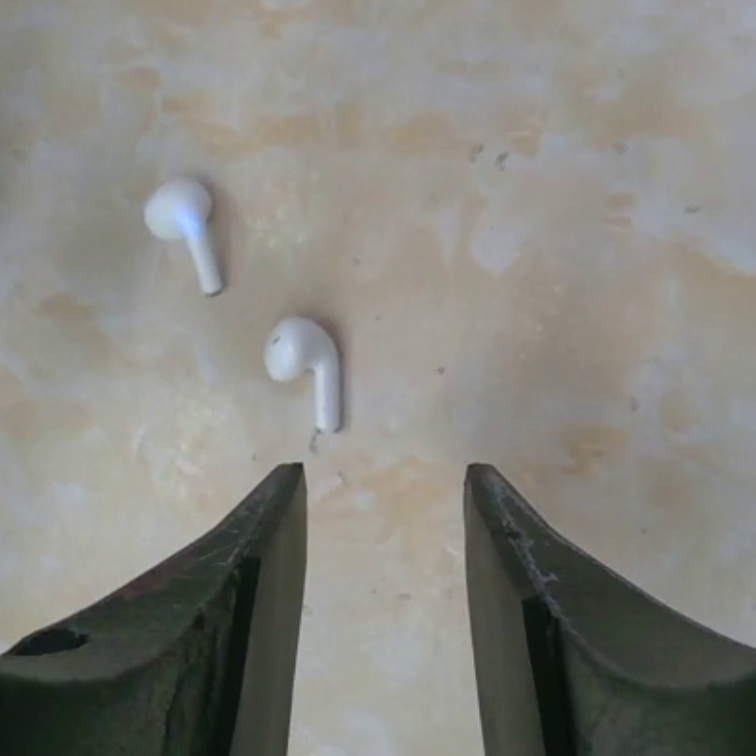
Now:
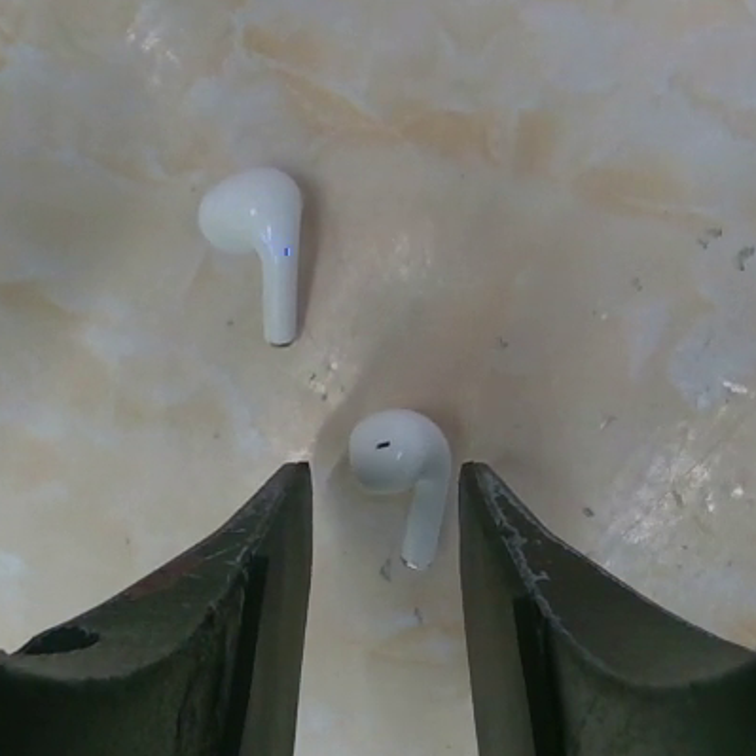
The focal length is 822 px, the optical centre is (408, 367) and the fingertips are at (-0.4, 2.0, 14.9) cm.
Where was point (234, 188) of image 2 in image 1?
[162, 196]
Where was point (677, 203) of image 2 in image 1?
[448, 136]
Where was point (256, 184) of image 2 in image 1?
[176, 191]
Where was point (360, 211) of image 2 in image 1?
[250, 196]
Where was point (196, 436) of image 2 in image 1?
[175, 375]
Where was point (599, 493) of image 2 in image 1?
[445, 355]
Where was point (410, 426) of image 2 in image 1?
[293, 326]
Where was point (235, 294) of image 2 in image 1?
[183, 269]
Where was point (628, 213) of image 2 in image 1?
[417, 152]
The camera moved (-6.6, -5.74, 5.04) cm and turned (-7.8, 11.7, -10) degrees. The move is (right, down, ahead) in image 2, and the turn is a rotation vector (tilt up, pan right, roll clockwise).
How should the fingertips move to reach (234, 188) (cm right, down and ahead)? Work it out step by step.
In image 1: (162, 196)
Lens distortion: small
Corrected for the turn = (162, 196) rotated by (7.8, -11.7, 10) degrees = (-1, -8)
Shift in x = -1 − 234 = -235 px
Pixels from centre = -1 − 408 = -409 px
Depth = (focal length × move right − pixels from centre × move ahead) ÷ shift = (822 × (-6.6) − (-409) × 5.04) ÷ (-235) = (-5425.2 − (-2061.36)) ÷ (-235) = -3363.84 ÷ (-235) = 14.3 cm
Right of the camera = (x − centre x) × depth ÷ focal length = (234 − 408) × 14.3 ÷ 822 = -3.0 cm
Down from the camera = (y − centre y) × depth ÷ focal length = (188 − 367) × 14.3 ÷ 822 = -3.1 cm
From the fingertips = (right, down, depth) − fingertips = (-3.0, -3.1, 14.3) − (-0.4, 2.0, 14.9) = (-2.6, -5.1, -0.6) cm
Between the fingers? no
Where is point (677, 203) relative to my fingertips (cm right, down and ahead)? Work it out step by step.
In image 1: (448, 136)
Lens distortion: small
Corrected for the turn = (448, 136) rotated by (7.8, -11.7, 10) degrees = (330, 4)
Shift in x = 330 − 677 = -347 px
Pixels from centre = 330 − 408 = -78 px
Depth = (focal length × move right − pixels from centre × move ahead) ÷ shift = (822 × (-6.6) − (-78) × 5.04) ÷ (-347) = (-5425.2 − (-393.12)) ÷ (-347) = -5032.08 ÷ (-347) = 14.5 cm
Right of the camera = (x − centre x) × depth ÷ focal length = (677 − 408) × 14.5 ÷ 822 = 4.7 cm
Down from the camera = (y − centre y) × depth ÷ focal length = (203 − 367) × 14.5 ÷ 822 = -2.9 cm
From the fingertips = (right, down, depth) − fingertips = (4.7, -2.9, 14.5) − (-0.4, 2.0, 14.9) = (5.1, -4.9, -0.4) cm
Between the fingers? no
